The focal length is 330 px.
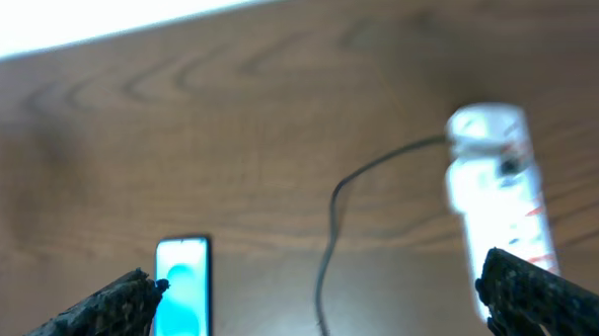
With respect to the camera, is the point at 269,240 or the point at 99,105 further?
the point at 99,105

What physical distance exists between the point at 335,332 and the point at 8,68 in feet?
2.284

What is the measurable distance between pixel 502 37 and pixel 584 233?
0.745ft

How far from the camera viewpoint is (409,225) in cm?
35.9

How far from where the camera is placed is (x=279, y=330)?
0.372m

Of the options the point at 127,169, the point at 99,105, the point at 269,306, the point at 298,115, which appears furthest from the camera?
the point at 99,105

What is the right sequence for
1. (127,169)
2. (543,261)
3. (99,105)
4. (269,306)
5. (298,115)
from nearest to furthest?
1. (543,261)
2. (269,306)
3. (298,115)
4. (127,169)
5. (99,105)

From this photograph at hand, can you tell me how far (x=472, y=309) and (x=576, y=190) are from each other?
0.521 ft

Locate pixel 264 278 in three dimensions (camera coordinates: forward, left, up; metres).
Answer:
(0.388, 0.042, -0.131)

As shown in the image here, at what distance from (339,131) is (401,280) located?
0.185 m

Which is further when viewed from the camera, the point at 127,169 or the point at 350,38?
the point at 127,169

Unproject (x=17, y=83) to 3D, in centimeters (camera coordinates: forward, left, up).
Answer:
(56.8, 48.7, 14.6)

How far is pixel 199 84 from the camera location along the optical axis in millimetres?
469

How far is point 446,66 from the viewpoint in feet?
1.261

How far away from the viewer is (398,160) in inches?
14.81

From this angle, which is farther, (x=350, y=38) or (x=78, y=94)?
(x=78, y=94)

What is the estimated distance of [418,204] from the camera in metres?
0.361

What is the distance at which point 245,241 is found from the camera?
403 millimetres

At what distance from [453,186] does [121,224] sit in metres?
0.423

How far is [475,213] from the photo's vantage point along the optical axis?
1.046 ft

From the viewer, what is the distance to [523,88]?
357 mm

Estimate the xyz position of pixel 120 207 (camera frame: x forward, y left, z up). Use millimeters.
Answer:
(461, 251, -56)

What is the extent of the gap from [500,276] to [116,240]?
19.02 inches
